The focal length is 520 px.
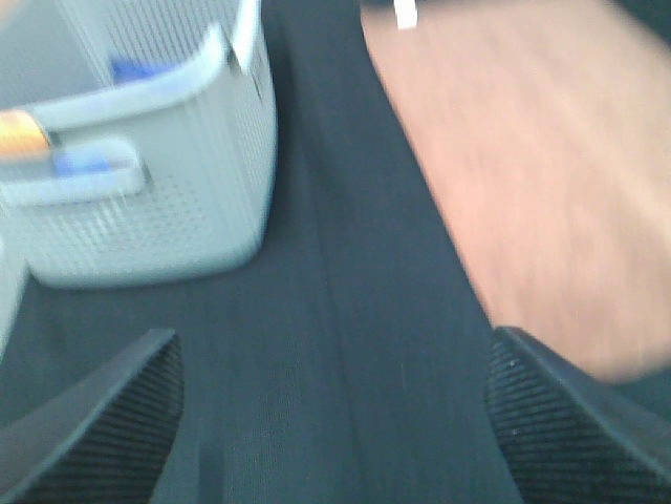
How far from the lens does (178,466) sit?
369 mm

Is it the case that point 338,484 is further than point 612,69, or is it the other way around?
point 612,69

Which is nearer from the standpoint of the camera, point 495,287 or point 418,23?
point 495,287

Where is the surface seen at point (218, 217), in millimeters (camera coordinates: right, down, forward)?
(-96, -9, 433)

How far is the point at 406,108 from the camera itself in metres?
0.628

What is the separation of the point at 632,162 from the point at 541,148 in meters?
0.086

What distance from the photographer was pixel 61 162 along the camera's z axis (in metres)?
0.362

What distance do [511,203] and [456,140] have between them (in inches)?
4.33

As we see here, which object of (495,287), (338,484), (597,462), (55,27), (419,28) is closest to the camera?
(597,462)

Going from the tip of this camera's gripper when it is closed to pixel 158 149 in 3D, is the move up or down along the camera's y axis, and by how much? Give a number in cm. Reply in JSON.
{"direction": "up", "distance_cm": 8.8}

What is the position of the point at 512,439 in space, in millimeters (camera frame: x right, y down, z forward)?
(37, 43, 108)

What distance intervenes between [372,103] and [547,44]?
0.830 feet

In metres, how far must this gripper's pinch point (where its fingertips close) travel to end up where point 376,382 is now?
0.290

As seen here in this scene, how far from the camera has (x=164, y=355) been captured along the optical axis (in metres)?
0.107

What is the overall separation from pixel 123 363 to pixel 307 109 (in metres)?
0.578

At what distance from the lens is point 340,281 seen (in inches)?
18.27

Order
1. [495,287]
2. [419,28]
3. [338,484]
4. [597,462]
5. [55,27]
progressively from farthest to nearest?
1. [419,28]
2. [55,27]
3. [495,287]
4. [338,484]
5. [597,462]

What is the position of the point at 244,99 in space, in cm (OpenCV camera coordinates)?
(-7.4, -10.8, 43.0)

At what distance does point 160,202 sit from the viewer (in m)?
0.407

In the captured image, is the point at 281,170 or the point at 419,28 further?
the point at 419,28

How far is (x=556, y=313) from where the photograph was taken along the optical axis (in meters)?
0.421

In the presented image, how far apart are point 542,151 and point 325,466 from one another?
384 mm

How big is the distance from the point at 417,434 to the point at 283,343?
12.8cm

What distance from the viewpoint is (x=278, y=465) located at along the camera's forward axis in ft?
1.188

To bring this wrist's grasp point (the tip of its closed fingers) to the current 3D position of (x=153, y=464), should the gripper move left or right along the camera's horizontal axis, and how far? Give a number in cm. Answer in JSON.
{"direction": "left", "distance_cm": 3.6}

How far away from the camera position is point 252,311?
0.454 meters

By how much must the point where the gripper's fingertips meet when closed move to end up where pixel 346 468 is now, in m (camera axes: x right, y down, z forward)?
(0.009, 0.132, 0.235)
